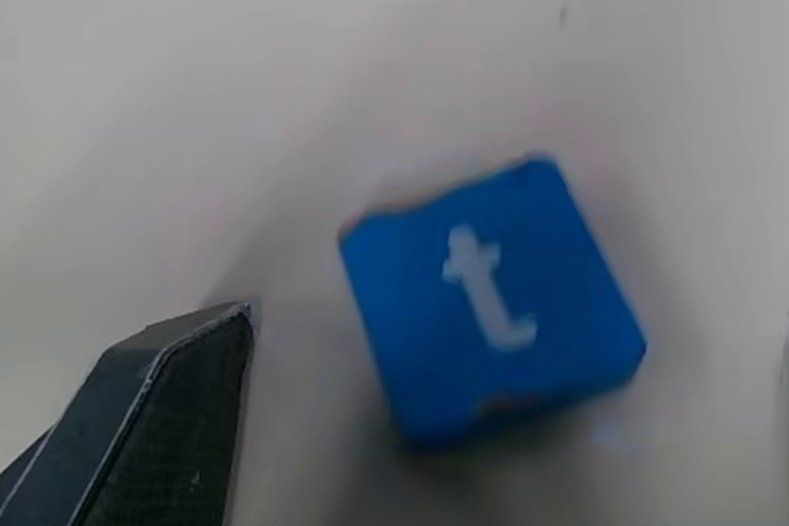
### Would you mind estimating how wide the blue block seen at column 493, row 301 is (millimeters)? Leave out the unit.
30

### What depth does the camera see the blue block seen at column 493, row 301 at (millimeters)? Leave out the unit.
94

